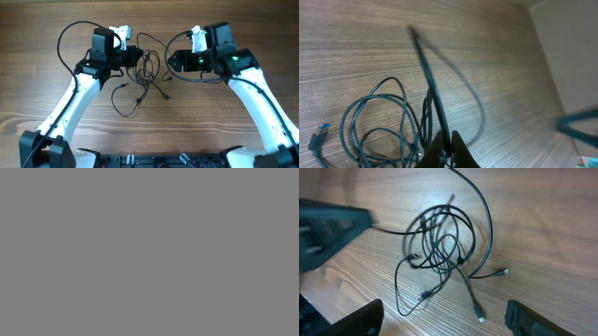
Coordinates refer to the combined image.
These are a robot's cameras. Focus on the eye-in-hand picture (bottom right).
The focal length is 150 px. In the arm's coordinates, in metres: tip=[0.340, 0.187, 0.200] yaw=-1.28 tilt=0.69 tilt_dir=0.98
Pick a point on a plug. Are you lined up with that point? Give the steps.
Plug: pixel (503, 271)
Going straight down, the gripper lands at: (499, 279)
Offset right in the image ≈ 0.007 m
Offset up in the image ≈ 0.014 m
Image right, in the arm's axes = (cos(yaw), sin(yaw)) = (cos(-1.28), sin(-1.28)) = (0.287, -0.958)
Image up, in the arm's axes = (-sin(yaw), cos(yaw)) = (0.958, 0.287)
Move = offset right × image right + offset up × image up = 0.007 × (0.287, -0.958) + 0.014 × (0.958, 0.287) = (0.015, -0.003) m
Target = tip + move = (0.340, 0.187) + (0.015, -0.003) = (0.355, 0.184) m
Length of the move = √(0.015² + (-0.003)²) = 0.015 m
Lined up (within 0.02 m)? 0.015 < 0.02, so yes
